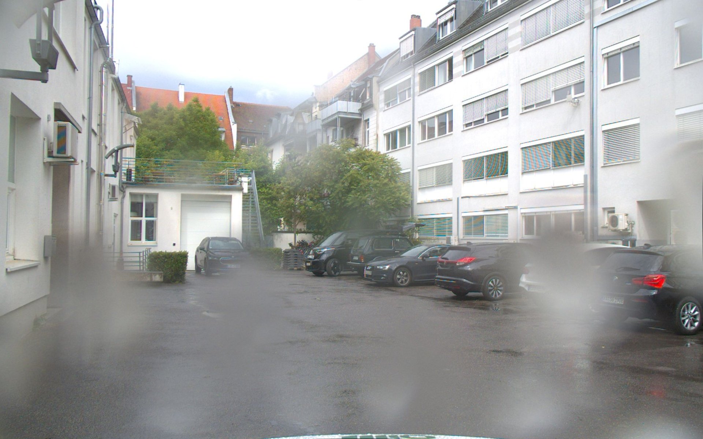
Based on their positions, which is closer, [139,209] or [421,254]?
[421,254]

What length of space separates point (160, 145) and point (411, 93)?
28.1 metres

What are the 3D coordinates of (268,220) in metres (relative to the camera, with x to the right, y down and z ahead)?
(-6.12, 0.27, 40.61)

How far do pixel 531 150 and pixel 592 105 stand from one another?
426 centimetres

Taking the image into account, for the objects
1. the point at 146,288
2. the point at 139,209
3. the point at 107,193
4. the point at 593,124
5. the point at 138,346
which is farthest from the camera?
the point at 139,209

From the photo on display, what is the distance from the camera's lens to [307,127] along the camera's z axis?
185 feet

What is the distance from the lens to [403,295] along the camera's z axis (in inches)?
640

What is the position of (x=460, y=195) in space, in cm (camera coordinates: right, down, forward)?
(600, -111, 3434)

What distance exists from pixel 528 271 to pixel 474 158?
2072cm

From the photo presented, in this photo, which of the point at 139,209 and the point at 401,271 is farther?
the point at 139,209

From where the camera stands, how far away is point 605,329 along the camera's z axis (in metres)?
10.2

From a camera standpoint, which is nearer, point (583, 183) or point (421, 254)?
point (421, 254)

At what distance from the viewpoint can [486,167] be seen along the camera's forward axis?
32.3 metres

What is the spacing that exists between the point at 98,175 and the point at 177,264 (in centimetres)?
414

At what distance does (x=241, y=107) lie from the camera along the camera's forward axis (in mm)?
78645

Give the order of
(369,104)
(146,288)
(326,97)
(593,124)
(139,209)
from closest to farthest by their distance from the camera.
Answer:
(146,288), (593,124), (139,209), (369,104), (326,97)

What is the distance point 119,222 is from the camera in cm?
2796

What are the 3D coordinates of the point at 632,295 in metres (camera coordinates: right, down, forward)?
(4.73, 1.31, 10.16)

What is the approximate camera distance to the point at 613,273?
10.5 meters

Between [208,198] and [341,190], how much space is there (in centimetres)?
986

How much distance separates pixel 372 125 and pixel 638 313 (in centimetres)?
3638

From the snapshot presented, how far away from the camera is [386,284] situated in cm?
2054

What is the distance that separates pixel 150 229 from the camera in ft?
94.8
